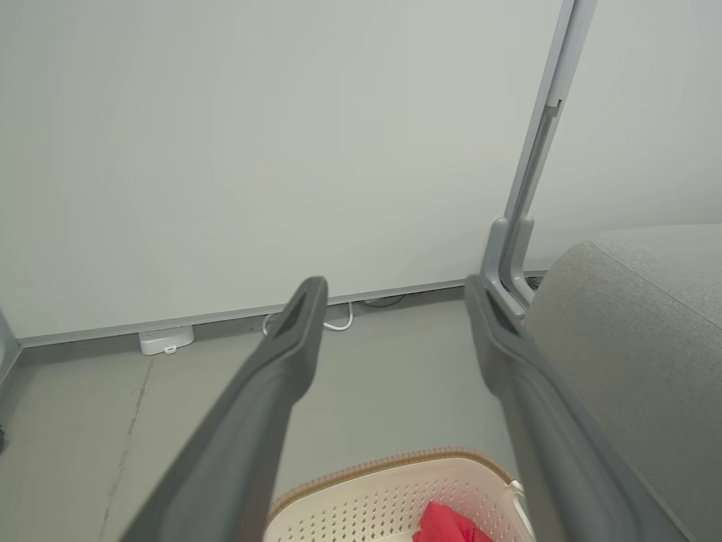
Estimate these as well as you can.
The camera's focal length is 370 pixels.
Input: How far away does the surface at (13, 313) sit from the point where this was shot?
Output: 64.4 cm
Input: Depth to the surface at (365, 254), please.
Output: 76.8 cm
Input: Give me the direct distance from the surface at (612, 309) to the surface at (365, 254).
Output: 45.9 cm
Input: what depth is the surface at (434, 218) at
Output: 76.7 cm
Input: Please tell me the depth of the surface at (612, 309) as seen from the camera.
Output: 46.4 cm
